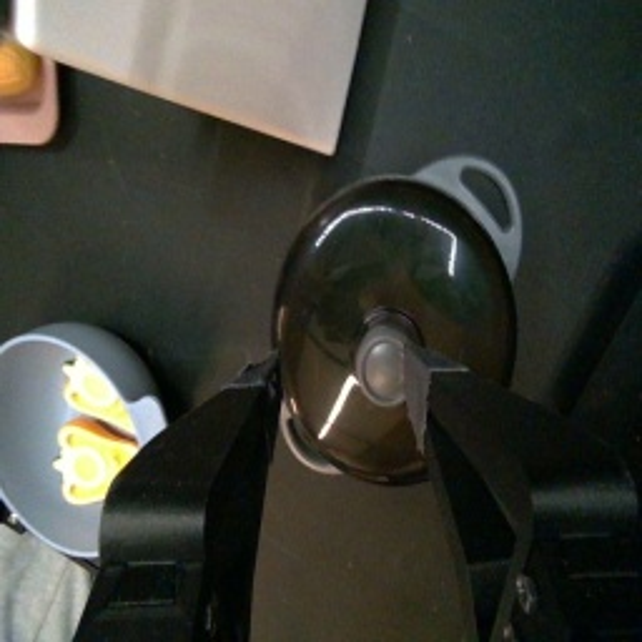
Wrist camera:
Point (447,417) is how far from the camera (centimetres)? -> Around 10.6 centimeters
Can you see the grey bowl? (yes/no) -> Yes
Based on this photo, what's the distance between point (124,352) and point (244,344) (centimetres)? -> Around 8.8 centimeters
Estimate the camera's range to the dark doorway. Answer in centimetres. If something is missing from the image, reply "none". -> none
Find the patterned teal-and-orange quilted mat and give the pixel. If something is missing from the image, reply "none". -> none
